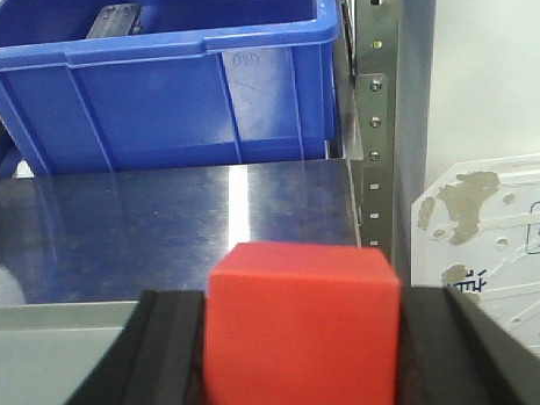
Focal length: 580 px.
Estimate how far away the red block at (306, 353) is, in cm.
9.7
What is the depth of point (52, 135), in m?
0.560
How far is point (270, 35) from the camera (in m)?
0.473
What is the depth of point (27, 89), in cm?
52.3
